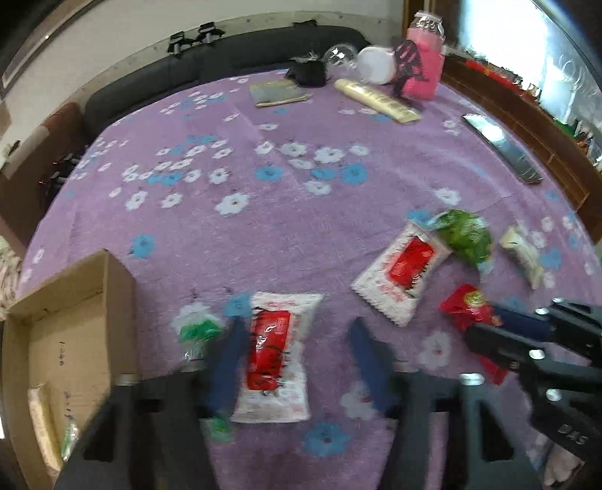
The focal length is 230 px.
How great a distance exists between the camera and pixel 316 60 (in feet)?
1.024

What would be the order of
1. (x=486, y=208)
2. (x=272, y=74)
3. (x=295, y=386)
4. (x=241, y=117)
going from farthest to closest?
1. (x=272, y=74)
2. (x=241, y=117)
3. (x=486, y=208)
4. (x=295, y=386)

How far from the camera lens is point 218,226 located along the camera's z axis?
0.545 feet

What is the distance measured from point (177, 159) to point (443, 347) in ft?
0.985

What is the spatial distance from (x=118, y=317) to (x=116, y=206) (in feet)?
0.499

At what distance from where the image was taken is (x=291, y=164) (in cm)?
20.4

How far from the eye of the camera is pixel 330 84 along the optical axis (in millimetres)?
359

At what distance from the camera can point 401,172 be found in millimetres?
199

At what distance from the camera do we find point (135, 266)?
149mm

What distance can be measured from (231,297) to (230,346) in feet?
0.164

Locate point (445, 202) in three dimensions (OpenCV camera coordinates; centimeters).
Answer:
(12.8, -3.9, 17.7)

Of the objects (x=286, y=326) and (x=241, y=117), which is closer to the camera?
(x=286, y=326)

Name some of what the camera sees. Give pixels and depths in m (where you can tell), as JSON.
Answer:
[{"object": "cardboard box", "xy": [73, 301]}, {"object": "clear-and-green packet", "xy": [196, 333]}, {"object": "white-and-red snack packet", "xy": [273, 352], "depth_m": 0.100}]

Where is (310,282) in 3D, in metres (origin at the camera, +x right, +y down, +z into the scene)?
(0.006, 0.023, 0.139)

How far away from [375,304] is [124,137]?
1.555ft

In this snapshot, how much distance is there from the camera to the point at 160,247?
0.158 meters

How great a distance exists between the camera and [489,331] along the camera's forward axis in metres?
0.088

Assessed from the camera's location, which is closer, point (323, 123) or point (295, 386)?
point (295, 386)
